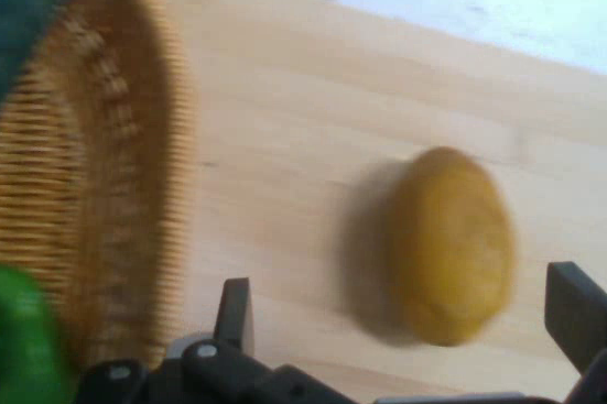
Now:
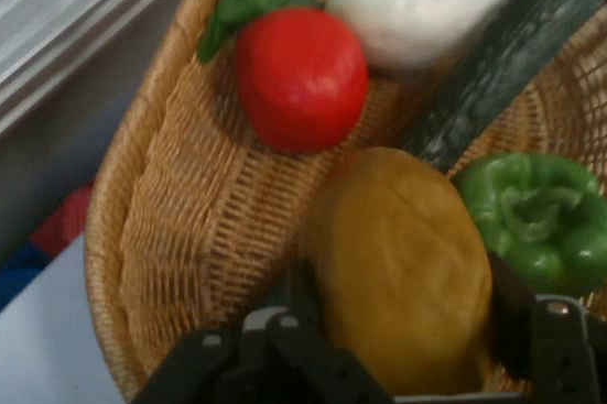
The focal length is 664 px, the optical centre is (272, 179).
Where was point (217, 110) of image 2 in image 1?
out of view
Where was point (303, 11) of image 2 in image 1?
out of view
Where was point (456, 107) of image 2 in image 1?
out of view
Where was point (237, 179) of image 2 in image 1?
out of view
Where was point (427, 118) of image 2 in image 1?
out of view
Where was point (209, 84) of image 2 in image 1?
out of view
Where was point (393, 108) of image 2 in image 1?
out of view
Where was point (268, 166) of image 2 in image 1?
out of view
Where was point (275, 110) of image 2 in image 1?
out of view
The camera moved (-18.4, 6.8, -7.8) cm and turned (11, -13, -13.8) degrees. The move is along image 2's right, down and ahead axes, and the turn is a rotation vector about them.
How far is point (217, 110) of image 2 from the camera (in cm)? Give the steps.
In image 1: out of view, so can't triangulate
Estimated depth ≈ 37.5 cm
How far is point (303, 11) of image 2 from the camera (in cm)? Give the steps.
In image 1: out of view, so can't triangulate
Estimated depth ≈ 35.4 cm
